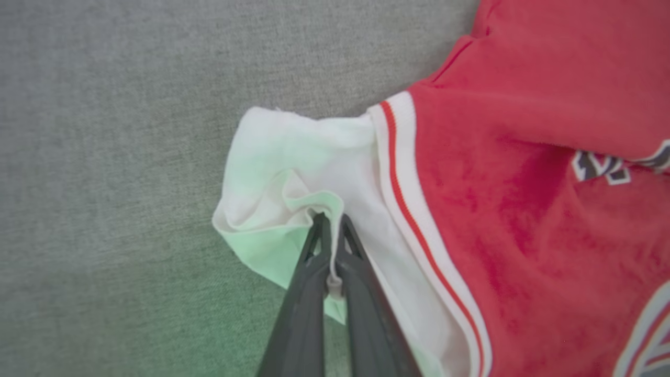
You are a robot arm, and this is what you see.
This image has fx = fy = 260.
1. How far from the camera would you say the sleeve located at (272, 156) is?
9.8cm
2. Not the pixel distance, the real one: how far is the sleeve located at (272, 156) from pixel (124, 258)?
7.0cm
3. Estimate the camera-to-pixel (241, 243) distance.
9.6cm
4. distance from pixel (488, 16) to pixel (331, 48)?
7.6cm
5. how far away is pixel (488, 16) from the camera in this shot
11.7cm
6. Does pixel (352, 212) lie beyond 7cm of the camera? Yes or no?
yes
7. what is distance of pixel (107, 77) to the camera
10.5cm
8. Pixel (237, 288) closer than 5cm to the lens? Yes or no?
no
